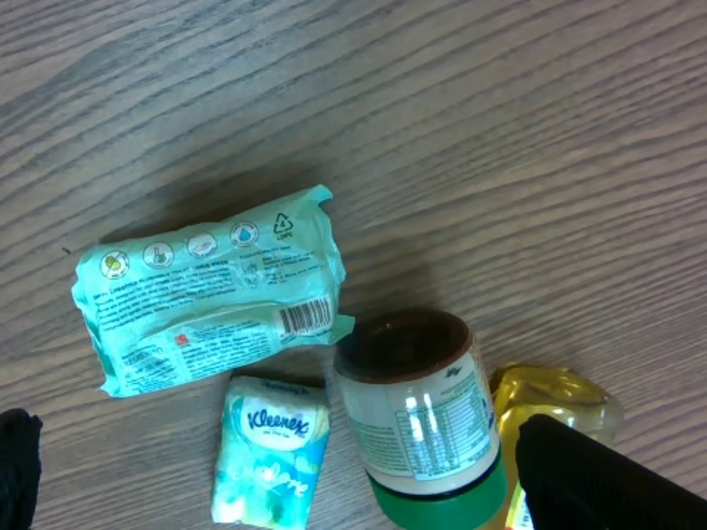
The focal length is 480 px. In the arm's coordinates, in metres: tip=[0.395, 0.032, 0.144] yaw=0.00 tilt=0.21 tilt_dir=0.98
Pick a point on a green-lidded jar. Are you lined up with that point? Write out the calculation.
Green-lidded jar: pixel (407, 365)
Spot straight below the gripper: (259, 269)
Error right in the image ~ 0.060 m
Error up in the image ~ -0.036 m
Image right, in the arm's axes = (cos(yaw), sin(yaw)) = (cos(0.00), sin(0.00)) = (1.000, 0.000)
Image up, in the arm's axes = (-sin(yaw), cos(yaw)) = (0.000, 1.000)
Move = error right * image right + error up * image up = 0.060 * (1.000, 0.000) + (-0.036) * (0.000, 1.000) = (0.060, -0.036) m
Goal = tip + move = (0.395, 0.032) + (0.060, -0.036) = (0.455, -0.004) m
Length of the move = sqrt(0.060**2 + (-0.036)**2) = 0.070 m
Lined up (within 0.02 m)? 0.070 >= 0.02, so no
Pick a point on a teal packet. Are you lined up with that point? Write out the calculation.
Teal packet: pixel (208, 295)
Spot straight below the gripper: (259, 269)
Error right in the image ~ -0.023 m
Error up in the image ~ -0.012 m
Image right, in the arm's axes = (cos(yaw), sin(yaw)) = (cos(0.00), sin(0.00)) = (1.000, 0.000)
Image up, in the arm's axes = (-sin(yaw), cos(yaw)) = (0.000, 1.000)
Move = error right * image right + error up * image up = -0.023 * (1.000, 0.000) + (-0.012) * (0.000, 1.000) = (-0.023, -0.012) m
Goal = tip + move = (0.395, 0.032) + (-0.023, -0.012) = (0.372, 0.020) m
Length of the move = sqrt((-0.023)**2 + (-0.012)**2) = 0.026 m
Lined up (within 0.02 m)? 0.026 >= 0.02, so no
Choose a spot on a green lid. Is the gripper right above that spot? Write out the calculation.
Green lid: pixel (436, 507)
Spot straight below the gripper: (259, 269)
Error right in the image ~ 0.074 m
Error up in the image ~ -0.098 m
Image right, in the arm's axes = (cos(yaw), sin(yaw)) = (cos(0.00), sin(0.00)) = (1.000, 0.000)
Image up, in the arm's axes = (-sin(yaw), cos(yaw)) = (0.000, 1.000)
Move = error right * image right + error up * image up = 0.074 * (1.000, 0.000) + (-0.098) * (0.000, 1.000) = (0.074, -0.098) m
Goal = tip + move = (0.395, 0.032) + (0.074, -0.098) = (0.469, -0.066) m
Length of the move = sqrt(0.074**2 + (-0.098)**2) = 0.123 m
Lined up (within 0.02 m)? 0.123 >= 0.02, so no
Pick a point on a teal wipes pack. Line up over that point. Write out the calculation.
Teal wipes pack: pixel (276, 420)
Spot straight below the gripper: (259, 269)
Error right in the image ~ 0.007 m
Error up in the image ~ -0.075 m
Image right, in the arm's axes = (cos(yaw), sin(yaw)) = (cos(0.00), sin(0.00)) = (1.000, 0.000)
Image up, in the arm's axes = (-sin(yaw), cos(yaw)) = (0.000, 1.000)
Move = error right * image right + error up * image up = 0.007 * (1.000, 0.000) + (-0.075) * (0.000, 1.000) = (0.007, -0.075) m
Goal = tip + move = (0.395, 0.032) + (0.007, -0.075) = (0.402, -0.043) m
Length of the move = sqrt(0.007**2 + (-0.075)**2) = 0.075 m
Lined up before the move (within 0.02 m)? 0.075 >= 0.02, so no
